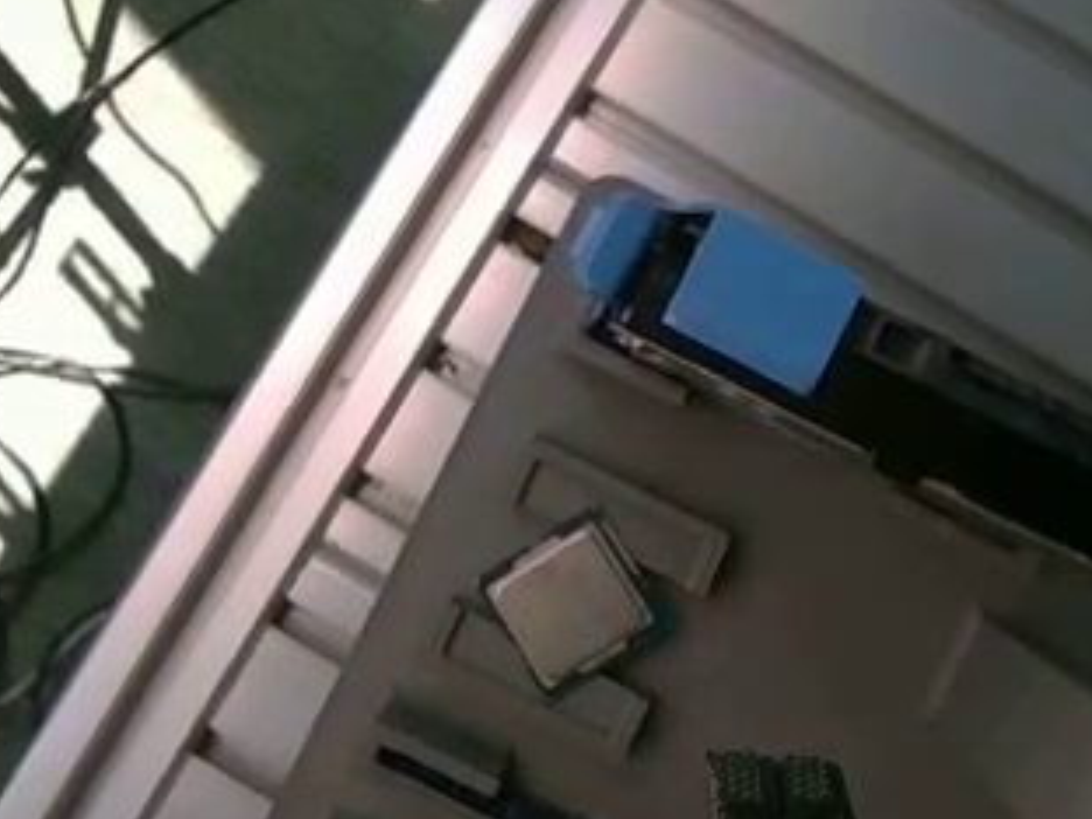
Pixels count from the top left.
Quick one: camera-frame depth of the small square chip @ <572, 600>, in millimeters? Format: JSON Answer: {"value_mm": 352}
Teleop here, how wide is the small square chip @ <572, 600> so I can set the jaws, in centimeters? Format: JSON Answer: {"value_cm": 3.5}
